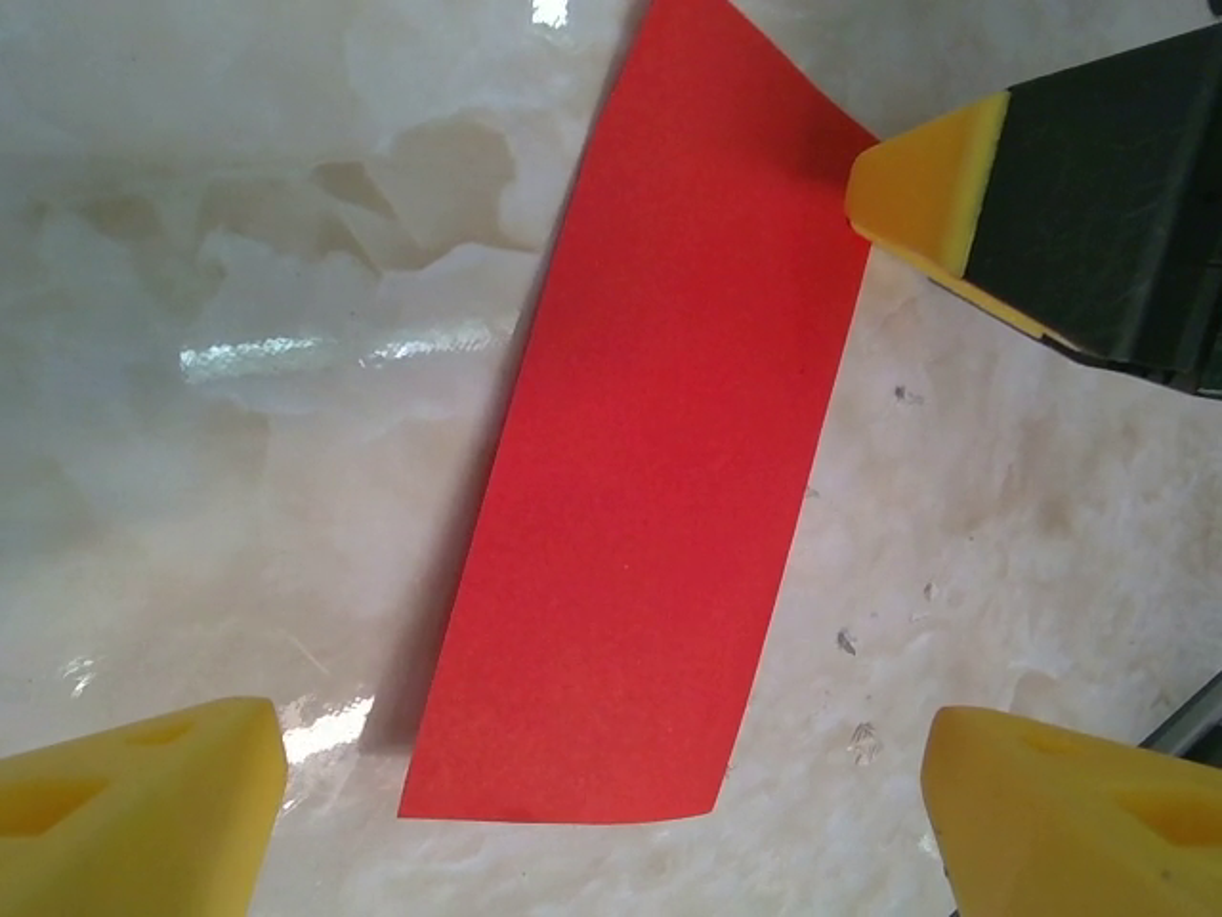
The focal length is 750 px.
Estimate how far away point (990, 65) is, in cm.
23.9
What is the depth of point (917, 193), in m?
0.143
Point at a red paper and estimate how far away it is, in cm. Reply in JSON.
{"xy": [646, 486], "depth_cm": 18.3}
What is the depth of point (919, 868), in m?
0.282
